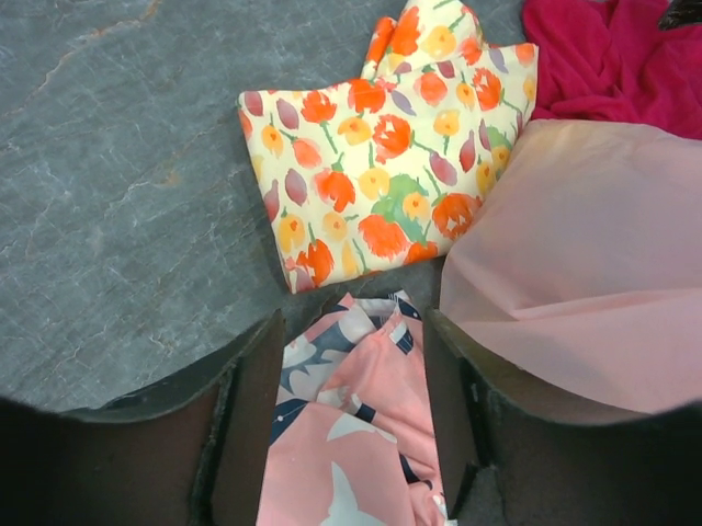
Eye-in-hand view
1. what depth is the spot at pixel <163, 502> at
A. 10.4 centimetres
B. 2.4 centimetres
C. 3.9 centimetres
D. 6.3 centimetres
D.
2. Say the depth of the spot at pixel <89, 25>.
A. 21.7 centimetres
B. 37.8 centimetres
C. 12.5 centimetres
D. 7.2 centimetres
B.
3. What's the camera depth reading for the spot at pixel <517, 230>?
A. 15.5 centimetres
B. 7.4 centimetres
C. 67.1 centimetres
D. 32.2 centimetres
D.
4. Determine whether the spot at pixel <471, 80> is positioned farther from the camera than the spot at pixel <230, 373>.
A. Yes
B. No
A.
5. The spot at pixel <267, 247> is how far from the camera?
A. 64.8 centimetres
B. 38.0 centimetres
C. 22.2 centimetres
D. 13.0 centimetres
B.
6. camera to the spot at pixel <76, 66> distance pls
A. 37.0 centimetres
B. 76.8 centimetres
A.
